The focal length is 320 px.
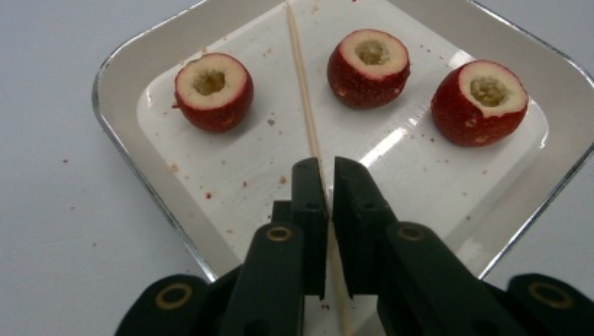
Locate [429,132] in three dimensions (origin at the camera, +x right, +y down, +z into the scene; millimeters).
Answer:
(53, -14, 126)

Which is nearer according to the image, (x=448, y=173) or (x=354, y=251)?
(x=354, y=251)

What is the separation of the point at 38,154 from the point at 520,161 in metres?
0.192

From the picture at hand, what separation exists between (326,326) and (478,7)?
141mm

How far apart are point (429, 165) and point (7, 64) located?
0.650 feet

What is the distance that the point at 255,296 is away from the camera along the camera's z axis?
0.051m

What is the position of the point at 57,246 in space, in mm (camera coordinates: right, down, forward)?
(-86, 28, 111)

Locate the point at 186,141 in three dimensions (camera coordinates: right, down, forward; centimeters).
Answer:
(-4.5, -1.1, 12.6)

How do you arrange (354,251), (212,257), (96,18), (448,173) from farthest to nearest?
(96,18) > (448,173) > (212,257) > (354,251)

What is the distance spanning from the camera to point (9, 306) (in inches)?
4.05

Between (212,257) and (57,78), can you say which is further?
(57,78)

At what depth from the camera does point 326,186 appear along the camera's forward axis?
104 mm

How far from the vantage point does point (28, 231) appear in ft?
0.374

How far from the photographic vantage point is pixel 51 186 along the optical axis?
12.1 cm

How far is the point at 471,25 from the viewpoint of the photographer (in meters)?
0.138

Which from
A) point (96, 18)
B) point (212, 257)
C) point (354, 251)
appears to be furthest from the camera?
point (96, 18)

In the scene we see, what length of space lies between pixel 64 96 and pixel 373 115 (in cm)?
13.8

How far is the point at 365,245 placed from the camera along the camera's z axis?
0.072 meters

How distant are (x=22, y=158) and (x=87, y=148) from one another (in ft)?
0.087

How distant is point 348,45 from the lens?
119 millimetres

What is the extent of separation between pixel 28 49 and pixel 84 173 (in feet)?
0.272

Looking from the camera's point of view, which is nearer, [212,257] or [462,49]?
[212,257]

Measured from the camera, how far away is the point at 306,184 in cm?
8.4
